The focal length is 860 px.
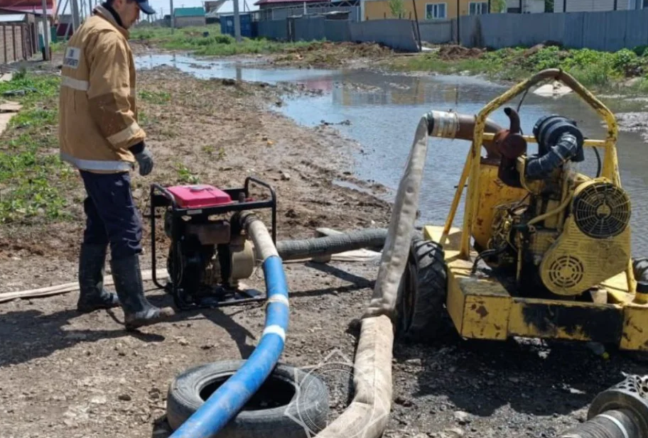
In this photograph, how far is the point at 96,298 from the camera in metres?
5.94

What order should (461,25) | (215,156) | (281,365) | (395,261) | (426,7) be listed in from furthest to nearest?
1. (426,7)
2. (461,25)
3. (215,156)
4. (395,261)
5. (281,365)

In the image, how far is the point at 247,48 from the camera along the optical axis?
56904 millimetres

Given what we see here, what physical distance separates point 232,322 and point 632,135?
11762 mm

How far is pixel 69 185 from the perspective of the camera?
9.93 m

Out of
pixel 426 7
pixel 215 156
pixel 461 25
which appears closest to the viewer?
pixel 215 156

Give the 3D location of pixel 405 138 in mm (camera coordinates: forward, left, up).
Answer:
(15857, -1510, 1504)

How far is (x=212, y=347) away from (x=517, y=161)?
2.19 m

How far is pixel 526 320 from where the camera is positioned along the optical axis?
4902 millimetres

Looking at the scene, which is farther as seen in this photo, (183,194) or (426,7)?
(426,7)

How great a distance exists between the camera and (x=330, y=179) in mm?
11507

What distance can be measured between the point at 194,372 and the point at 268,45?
55687 mm

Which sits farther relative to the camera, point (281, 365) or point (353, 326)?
point (353, 326)

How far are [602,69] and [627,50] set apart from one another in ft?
8.19

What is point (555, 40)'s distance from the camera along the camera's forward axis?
3488 cm

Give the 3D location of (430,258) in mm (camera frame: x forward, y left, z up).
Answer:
(5444, -680, -253)

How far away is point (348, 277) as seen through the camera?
703cm

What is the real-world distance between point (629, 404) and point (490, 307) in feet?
3.64

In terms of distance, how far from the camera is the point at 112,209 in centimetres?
548

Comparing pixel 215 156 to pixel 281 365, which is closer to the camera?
pixel 281 365

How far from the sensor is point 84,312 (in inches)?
234

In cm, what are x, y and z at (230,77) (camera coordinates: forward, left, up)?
(3371, 368, 557)

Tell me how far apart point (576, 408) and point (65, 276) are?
13.7 ft
